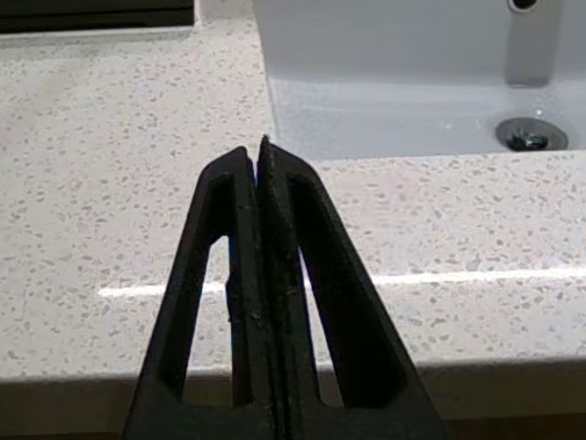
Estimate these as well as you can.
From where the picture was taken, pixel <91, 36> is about 476 mm away.
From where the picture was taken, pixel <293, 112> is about 654 mm away.
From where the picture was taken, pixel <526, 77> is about 715 mm away.
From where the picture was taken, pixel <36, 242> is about 332 mm away.
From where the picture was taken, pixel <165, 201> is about 358 mm away.
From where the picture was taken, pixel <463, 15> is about 671 mm away.
